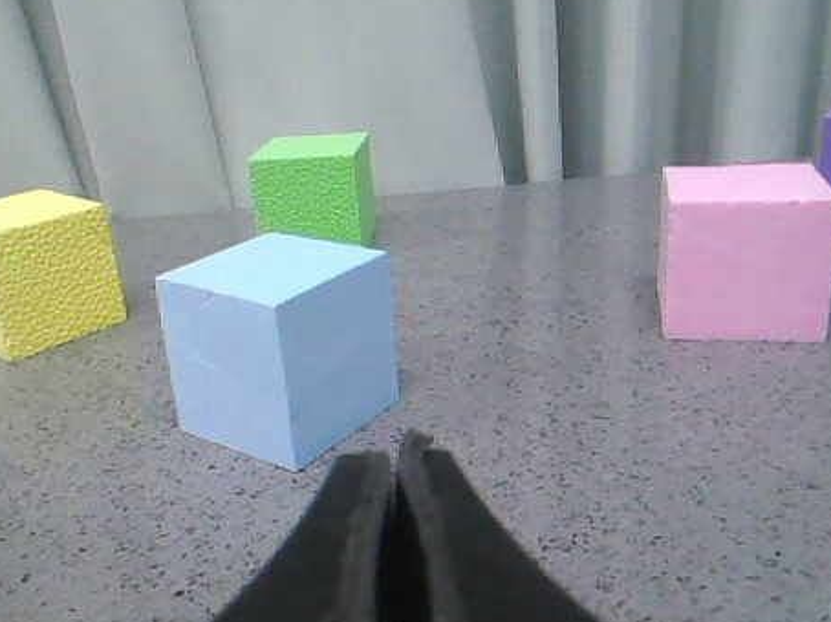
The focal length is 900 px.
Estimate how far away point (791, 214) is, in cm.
34.8
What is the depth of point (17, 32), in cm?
59.4
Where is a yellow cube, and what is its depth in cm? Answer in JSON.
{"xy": [26, 260], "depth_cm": 40.3}
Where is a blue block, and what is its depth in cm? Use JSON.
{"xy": [277, 322], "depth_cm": 28.3}
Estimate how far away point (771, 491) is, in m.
0.273
